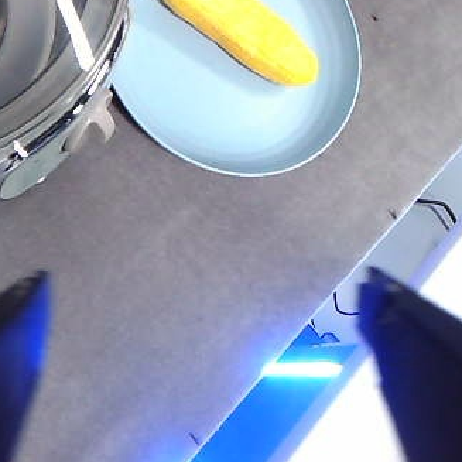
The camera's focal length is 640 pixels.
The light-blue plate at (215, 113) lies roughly 32 centimetres from the fingertips.
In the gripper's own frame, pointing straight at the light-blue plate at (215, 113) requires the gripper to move down.
